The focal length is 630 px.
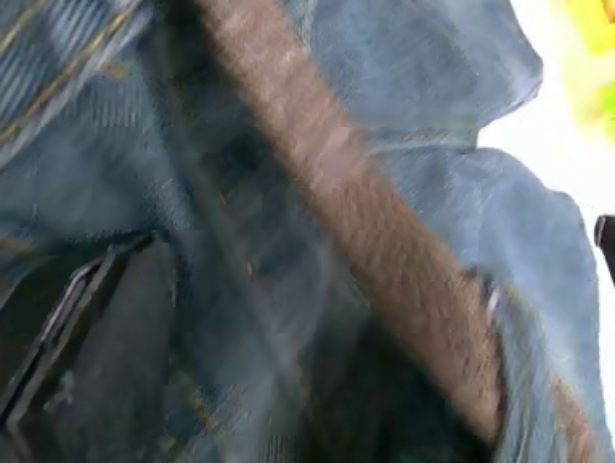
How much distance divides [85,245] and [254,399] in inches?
1.56

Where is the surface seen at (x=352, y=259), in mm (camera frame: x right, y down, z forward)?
(7, 4, 93)

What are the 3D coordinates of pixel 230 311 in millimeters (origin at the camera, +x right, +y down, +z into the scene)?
(-13, 13, 110)

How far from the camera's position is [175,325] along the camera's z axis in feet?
0.33

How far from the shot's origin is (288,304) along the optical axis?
11.3cm

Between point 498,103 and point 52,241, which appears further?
point 498,103

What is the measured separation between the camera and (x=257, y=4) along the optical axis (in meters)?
0.09

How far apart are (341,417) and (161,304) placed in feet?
0.15

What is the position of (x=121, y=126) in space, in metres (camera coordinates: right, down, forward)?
(-0.028, -0.016, 0.096)

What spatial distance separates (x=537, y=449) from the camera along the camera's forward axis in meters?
0.10

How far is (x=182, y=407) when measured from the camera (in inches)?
4.13

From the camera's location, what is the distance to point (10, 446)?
0.06m

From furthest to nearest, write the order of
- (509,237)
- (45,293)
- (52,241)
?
1. (509,237)
2. (52,241)
3. (45,293)

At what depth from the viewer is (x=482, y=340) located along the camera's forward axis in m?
0.10

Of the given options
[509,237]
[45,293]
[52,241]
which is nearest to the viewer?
[45,293]

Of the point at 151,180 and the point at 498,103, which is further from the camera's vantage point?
the point at 498,103

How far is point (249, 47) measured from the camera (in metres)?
0.09

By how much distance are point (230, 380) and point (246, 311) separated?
0.040 ft

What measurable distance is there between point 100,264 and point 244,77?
1.24 inches

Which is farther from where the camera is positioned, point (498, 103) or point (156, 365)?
point (498, 103)

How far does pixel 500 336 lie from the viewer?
10.2 cm

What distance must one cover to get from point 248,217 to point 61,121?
3.2 cm

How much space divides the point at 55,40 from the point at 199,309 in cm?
4.8
